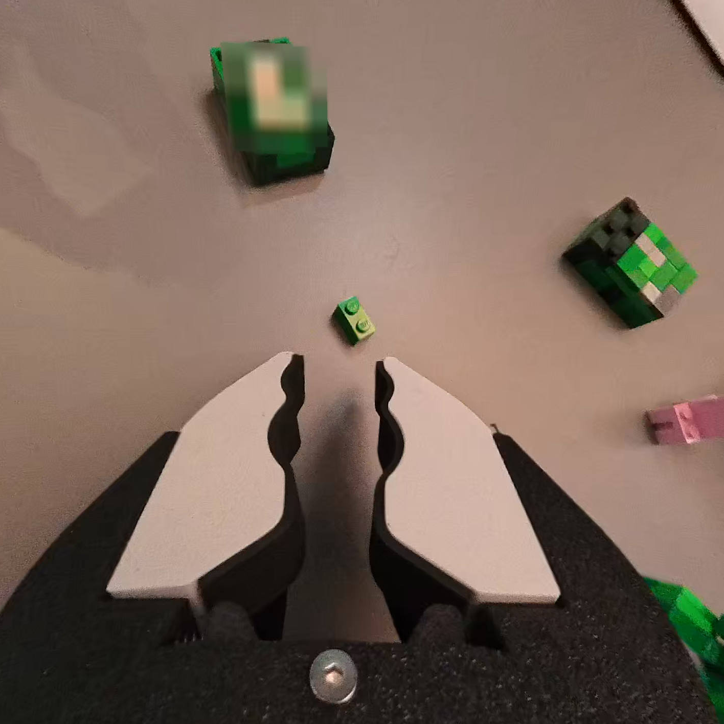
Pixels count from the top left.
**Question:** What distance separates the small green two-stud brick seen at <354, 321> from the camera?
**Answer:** 15.7 centimeters.

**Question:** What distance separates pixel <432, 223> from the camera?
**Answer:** 19.0 centimeters.

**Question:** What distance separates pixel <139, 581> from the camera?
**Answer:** 5.9 centimeters.

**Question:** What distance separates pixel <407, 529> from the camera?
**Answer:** 7.0 centimeters.

